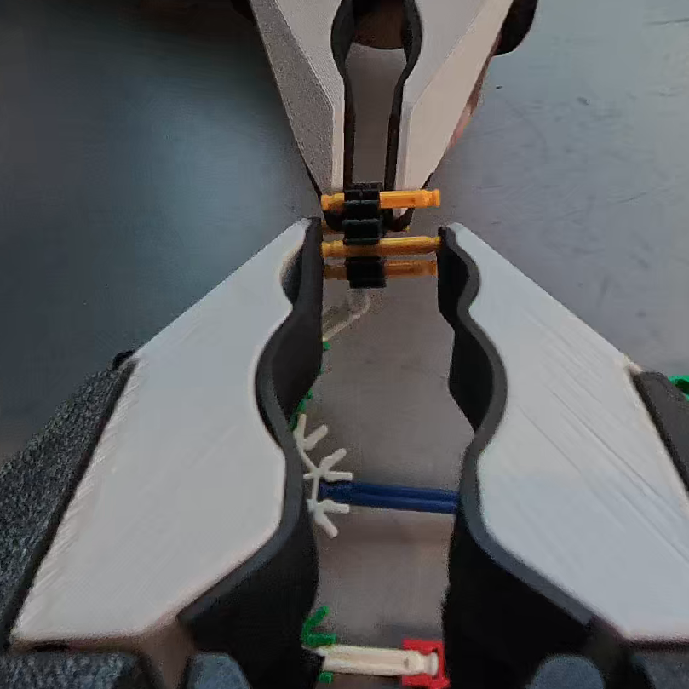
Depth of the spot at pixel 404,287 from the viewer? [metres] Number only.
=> 0.227
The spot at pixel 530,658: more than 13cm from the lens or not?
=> no
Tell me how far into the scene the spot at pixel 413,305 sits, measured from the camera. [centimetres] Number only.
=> 22.3
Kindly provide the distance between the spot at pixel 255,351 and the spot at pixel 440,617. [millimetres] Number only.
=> 109
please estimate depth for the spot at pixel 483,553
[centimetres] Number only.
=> 7.1
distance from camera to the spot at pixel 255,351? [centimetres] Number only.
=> 9.8
